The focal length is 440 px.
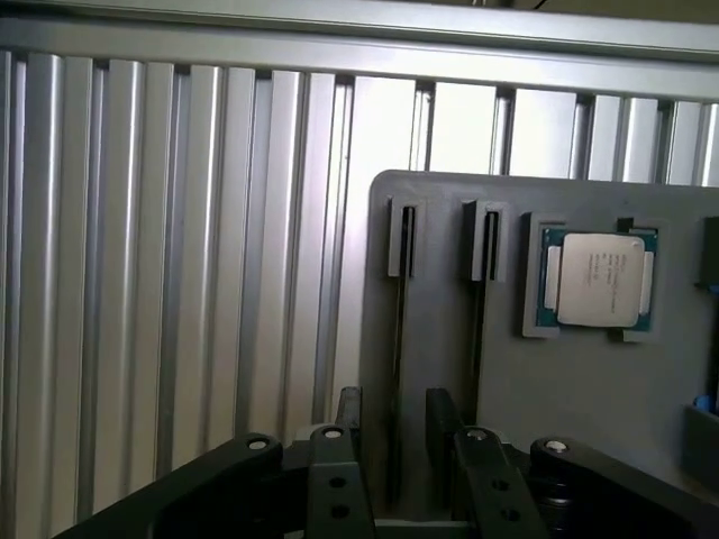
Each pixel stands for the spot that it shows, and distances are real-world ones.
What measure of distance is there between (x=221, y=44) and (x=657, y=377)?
269mm

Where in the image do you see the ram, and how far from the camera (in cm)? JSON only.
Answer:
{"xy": [399, 326], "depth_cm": 21.3}

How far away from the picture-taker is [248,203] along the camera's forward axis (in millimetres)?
221

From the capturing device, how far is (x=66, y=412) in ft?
0.733

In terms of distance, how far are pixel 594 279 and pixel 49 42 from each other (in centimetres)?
28.4

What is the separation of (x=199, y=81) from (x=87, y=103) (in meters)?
0.057

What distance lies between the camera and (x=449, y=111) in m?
0.217

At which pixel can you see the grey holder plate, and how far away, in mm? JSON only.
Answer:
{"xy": [562, 393], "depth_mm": 215}

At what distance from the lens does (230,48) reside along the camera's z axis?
0.215 meters

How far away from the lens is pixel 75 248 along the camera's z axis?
0.221 metres

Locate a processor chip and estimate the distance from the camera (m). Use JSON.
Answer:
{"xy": [595, 282], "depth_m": 0.199}

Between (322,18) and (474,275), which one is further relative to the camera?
(322,18)

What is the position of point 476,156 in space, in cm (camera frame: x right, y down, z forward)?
(5.8, -5.8, 21.7)

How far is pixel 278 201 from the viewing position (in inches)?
8.63

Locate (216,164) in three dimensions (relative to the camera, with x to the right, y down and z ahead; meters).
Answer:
(-0.071, -0.055, 0.219)

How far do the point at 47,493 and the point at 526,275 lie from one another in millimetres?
263

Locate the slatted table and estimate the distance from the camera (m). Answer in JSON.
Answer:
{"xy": [170, 282], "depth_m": 0.222}

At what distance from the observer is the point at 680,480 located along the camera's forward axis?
217mm

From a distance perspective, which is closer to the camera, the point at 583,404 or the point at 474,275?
the point at 474,275

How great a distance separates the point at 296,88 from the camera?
0.217m

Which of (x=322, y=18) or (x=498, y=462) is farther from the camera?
(x=322, y=18)
